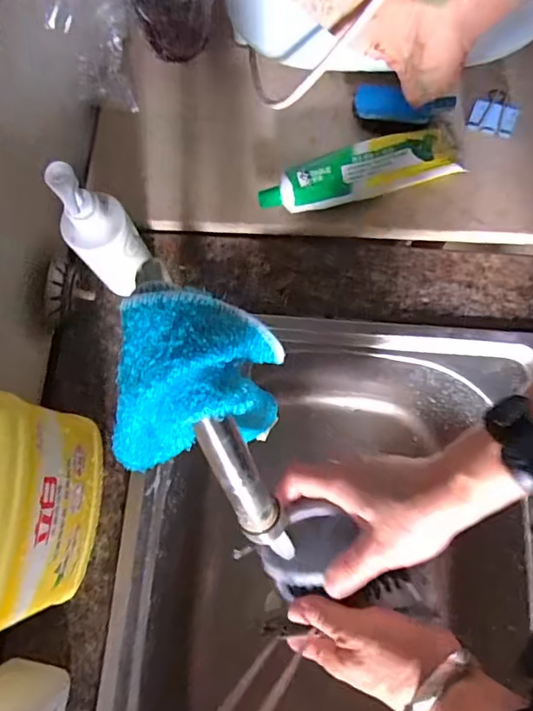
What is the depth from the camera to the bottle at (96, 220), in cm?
42.7
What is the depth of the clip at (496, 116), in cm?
50.3
